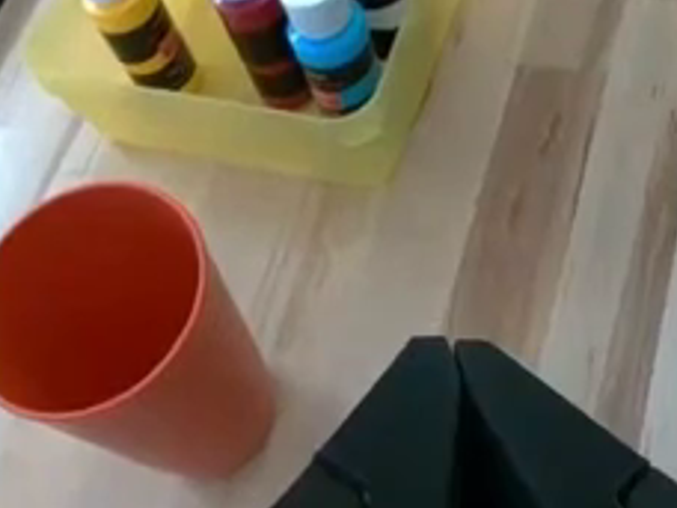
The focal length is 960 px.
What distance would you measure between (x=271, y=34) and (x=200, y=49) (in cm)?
9.8

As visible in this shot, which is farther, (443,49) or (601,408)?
(443,49)

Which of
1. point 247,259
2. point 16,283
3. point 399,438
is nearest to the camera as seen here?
point 399,438

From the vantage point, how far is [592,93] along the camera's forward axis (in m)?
0.448

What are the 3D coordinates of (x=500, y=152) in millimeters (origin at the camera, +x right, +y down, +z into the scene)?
(75, -47, 444)

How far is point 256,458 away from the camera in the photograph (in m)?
0.405

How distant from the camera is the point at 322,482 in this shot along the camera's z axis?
0.071 meters

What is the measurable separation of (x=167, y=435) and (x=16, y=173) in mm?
236

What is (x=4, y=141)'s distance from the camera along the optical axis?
527 millimetres

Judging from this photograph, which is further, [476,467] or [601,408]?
[601,408]

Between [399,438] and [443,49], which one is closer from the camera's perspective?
[399,438]

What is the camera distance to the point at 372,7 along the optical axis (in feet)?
1.430

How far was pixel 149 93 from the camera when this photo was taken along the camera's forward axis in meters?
0.429

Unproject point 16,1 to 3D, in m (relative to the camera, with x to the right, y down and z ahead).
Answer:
(-0.195, -0.153, 0.579)

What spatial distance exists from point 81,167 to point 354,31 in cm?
18.1

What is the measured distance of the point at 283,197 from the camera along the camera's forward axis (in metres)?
0.463

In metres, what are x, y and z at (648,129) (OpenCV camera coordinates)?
(0.140, -0.057, 0.431)

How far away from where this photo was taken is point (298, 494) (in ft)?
0.226

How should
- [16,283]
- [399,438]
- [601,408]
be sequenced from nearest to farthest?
[399,438], [16,283], [601,408]

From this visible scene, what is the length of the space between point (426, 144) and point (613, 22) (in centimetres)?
11.1

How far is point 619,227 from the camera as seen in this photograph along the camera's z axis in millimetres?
413

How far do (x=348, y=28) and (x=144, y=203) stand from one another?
123mm

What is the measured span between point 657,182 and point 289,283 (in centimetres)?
16.9
